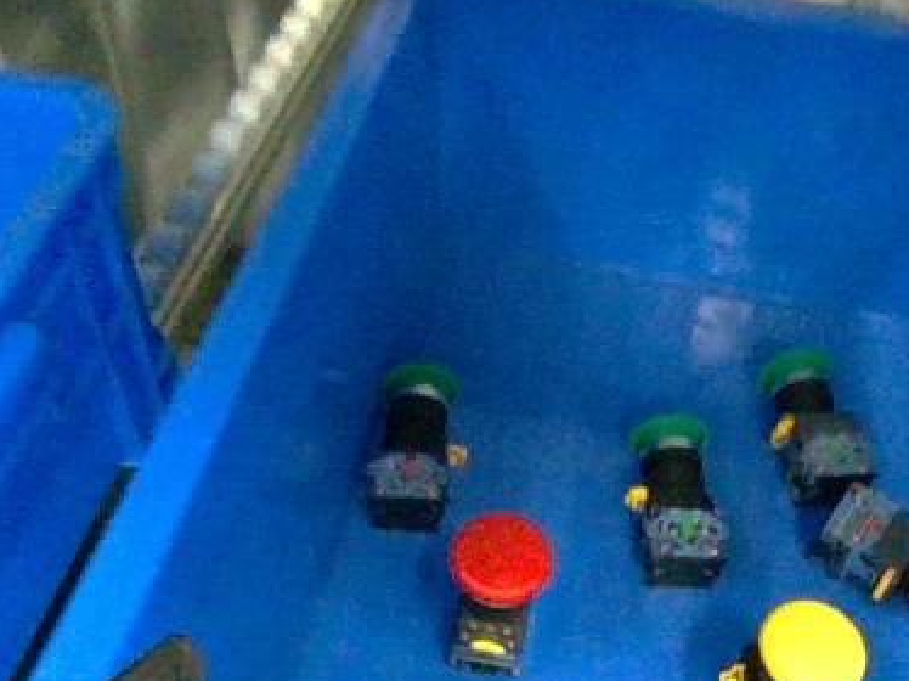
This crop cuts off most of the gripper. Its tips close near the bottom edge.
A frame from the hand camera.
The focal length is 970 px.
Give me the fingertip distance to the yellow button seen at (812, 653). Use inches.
Approximately 10.5 inches
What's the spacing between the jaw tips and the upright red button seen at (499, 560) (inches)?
Approximately 10.4 inches
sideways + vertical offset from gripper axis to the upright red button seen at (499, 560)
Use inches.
0.4 inches left, 5.8 inches down
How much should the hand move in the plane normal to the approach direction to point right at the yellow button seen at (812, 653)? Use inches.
4.0 inches right, 6.4 inches down
